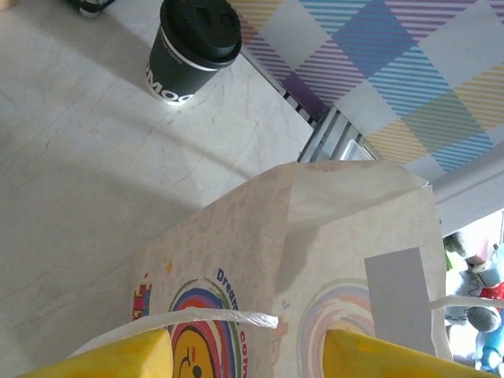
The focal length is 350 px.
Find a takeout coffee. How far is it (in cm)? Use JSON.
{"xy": [192, 49], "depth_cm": 34.2}
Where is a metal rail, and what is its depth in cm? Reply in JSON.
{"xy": [330, 134], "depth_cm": 59.8}
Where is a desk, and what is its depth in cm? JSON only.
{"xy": [71, 197], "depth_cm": 35.4}
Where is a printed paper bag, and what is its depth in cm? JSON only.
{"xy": [259, 269], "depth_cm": 15.6}
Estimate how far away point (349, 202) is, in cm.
19.2
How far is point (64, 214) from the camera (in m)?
0.347
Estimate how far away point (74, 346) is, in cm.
32.4
